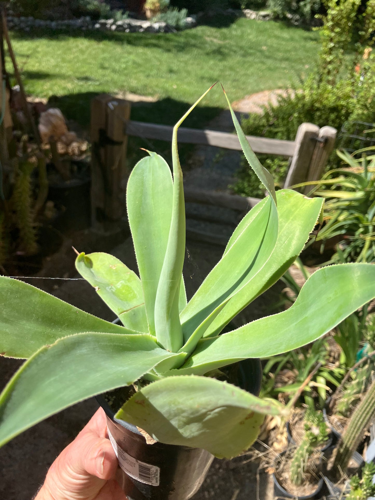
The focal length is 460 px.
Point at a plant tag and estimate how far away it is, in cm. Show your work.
Position in the image: (135, 466)
Edge pixels: (108, 436), (158, 485)
Size in pixels = sqrt((158 - 108)^2 + (485 - 436)^2) = 70 px
Actual size: about 8.4 cm
Depth = focal length * actual size / size in pixels = 460 * 8.4 / 70 = 55.2 cm
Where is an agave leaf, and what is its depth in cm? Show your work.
Position in the image: (172, 259)
Edge pixels: (166, 347), (208, 89)
Size in pixels = sqrt((208 - 166)^2 + (347 - 89)^2) = 261 px
Actual size: about 28.4 cm
Depth = focal length * actual size / size in pixels = 460 * 28.4 / 261 = 50.1 cm
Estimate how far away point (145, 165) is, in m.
0.563
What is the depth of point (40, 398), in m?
0.402
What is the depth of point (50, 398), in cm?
40.3
